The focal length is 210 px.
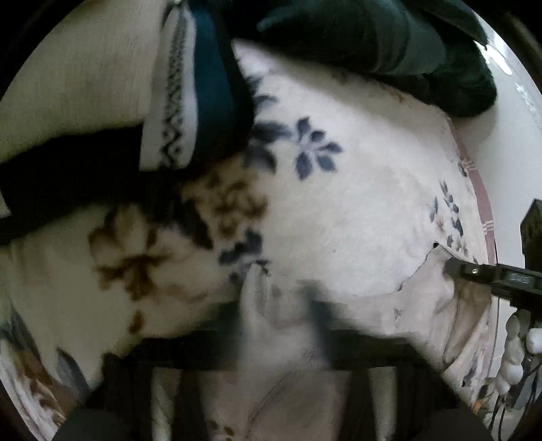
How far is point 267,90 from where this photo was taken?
146mm

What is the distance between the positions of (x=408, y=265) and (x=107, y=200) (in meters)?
0.232

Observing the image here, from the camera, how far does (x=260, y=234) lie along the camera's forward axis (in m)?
0.121

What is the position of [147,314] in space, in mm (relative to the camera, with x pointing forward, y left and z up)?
(93, 69, -47)

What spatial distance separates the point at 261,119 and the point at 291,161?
40mm

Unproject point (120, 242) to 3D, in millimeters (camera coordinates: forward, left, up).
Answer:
(96, 88, -8)

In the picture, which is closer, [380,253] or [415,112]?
[380,253]

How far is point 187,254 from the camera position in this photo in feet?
0.351

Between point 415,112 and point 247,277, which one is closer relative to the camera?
point 247,277

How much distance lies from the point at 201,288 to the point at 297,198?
80mm

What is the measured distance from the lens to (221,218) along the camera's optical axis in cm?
11.6

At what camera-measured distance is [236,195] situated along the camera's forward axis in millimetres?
121

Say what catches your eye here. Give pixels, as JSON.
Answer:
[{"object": "garment", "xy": [281, 339]}]

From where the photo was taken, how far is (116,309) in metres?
0.087

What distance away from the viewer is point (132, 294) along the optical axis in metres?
0.093

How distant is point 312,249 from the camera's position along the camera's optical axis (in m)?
0.128

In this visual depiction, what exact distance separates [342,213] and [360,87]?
0.181 meters

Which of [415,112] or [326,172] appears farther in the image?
[415,112]
